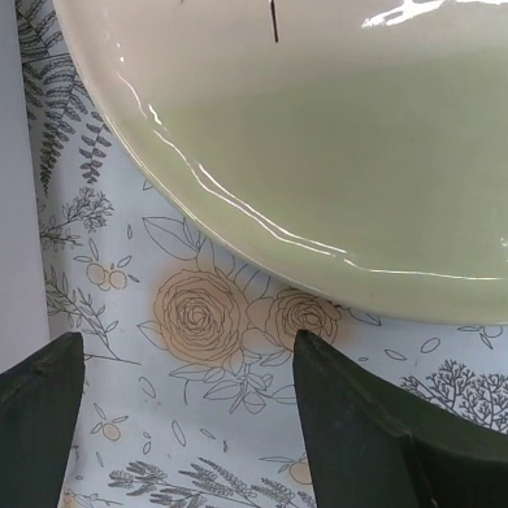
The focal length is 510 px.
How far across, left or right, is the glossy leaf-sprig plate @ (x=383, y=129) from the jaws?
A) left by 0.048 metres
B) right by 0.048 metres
B)
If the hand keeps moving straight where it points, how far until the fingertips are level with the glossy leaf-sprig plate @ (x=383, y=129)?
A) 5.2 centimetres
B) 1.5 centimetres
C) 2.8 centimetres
C)
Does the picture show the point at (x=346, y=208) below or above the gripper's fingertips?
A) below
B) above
B)
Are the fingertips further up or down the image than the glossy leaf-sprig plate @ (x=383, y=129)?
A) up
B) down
B)
